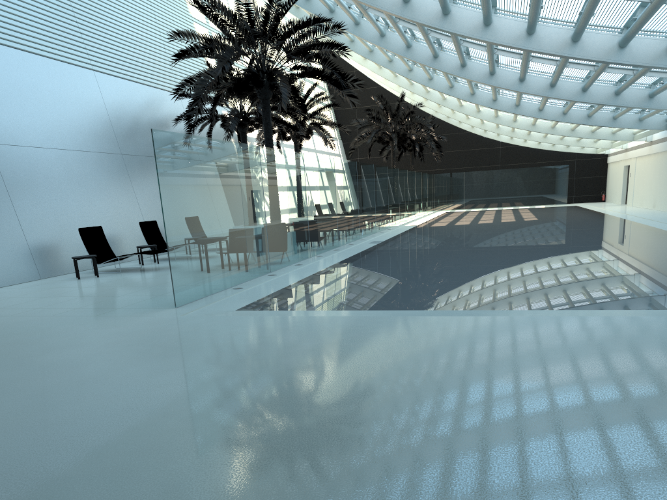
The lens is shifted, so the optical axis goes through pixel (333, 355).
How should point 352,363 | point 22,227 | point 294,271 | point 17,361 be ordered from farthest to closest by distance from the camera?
point 22,227 > point 294,271 > point 17,361 > point 352,363

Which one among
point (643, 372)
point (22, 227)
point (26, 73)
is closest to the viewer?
point (643, 372)

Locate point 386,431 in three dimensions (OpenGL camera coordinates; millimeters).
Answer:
(360, -514, -3851)

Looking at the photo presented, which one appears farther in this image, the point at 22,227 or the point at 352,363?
the point at 22,227

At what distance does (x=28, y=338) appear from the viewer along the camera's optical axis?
24.2 feet

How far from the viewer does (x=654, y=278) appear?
9.21m

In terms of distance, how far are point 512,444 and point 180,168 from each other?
7.35m

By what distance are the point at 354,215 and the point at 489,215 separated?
1519cm

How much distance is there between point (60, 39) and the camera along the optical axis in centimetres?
1629

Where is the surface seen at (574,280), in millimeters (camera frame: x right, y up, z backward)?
(4043, 1266, -9540)

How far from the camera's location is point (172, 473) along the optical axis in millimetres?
3433

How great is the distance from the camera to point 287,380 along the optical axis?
5057 mm

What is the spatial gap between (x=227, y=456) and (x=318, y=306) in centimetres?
522

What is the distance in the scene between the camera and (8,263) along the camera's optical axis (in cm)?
1316

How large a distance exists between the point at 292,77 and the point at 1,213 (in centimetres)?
781

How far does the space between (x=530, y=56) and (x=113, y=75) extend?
504 inches

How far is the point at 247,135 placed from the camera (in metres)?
27.4

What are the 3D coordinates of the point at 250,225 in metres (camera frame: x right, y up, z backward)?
(-1.68, 2.63, -11.50)

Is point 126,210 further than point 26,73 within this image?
Yes

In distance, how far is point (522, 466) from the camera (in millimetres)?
3259

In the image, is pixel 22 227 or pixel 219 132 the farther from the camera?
pixel 219 132

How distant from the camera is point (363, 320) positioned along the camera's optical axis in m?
7.26

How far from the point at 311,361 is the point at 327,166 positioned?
40.1 ft
